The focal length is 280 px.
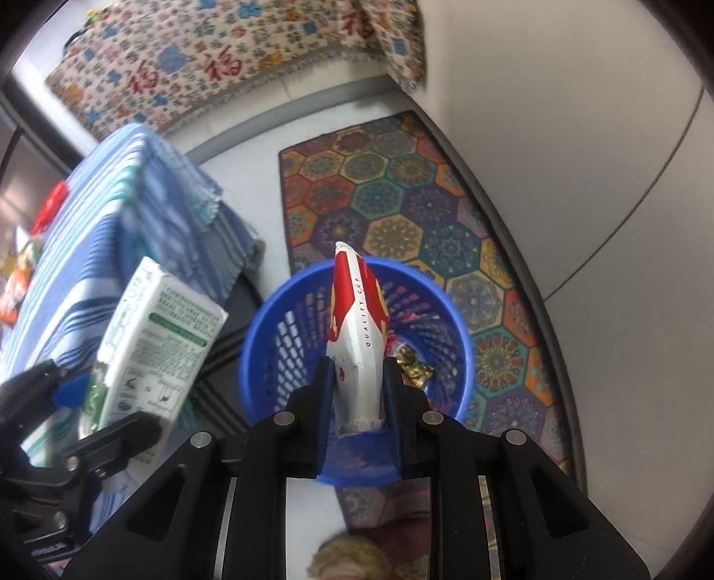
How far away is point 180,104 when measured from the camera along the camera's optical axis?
599 millimetres

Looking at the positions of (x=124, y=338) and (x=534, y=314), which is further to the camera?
(x=534, y=314)

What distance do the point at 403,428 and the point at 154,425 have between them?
99 mm

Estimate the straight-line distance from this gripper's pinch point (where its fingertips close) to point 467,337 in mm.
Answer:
174

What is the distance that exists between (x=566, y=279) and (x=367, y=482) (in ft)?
1.220

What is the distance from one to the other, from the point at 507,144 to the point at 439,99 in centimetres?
26.0

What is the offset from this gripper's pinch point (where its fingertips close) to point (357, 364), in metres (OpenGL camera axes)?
(0.000, 0.011, 0.032)

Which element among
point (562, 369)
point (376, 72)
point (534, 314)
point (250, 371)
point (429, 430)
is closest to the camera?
point (429, 430)

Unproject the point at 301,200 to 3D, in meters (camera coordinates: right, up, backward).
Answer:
(-0.142, 0.254, -0.700)

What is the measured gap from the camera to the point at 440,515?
0.043 m

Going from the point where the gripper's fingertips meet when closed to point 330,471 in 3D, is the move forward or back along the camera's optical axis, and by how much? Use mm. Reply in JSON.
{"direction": "forward", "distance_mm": 116}

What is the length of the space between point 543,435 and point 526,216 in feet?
1.359

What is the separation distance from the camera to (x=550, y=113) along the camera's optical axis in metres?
0.213

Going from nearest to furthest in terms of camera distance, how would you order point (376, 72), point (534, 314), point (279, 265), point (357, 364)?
point (357, 364)
point (534, 314)
point (279, 265)
point (376, 72)

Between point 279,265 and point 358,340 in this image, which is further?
point 279,265

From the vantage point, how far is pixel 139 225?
19.0cm

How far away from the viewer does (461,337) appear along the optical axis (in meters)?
0.263

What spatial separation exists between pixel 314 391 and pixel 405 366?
1.265 ft

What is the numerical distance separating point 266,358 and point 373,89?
38.40 inches

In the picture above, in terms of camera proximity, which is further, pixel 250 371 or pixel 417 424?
pixel 250 371

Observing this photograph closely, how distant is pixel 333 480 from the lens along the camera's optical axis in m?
0.227

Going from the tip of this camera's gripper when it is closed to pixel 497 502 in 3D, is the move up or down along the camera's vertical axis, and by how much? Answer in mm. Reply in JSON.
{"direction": "down", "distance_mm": 21}

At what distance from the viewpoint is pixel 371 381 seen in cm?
9.7

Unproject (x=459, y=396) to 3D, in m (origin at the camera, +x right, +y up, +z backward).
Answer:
(0.107, -0.104, -0.252)

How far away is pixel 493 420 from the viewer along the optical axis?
43.2 cm

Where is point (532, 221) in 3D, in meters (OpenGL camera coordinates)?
(0.283, 0.117, -0.359)

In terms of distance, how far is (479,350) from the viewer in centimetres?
48.4
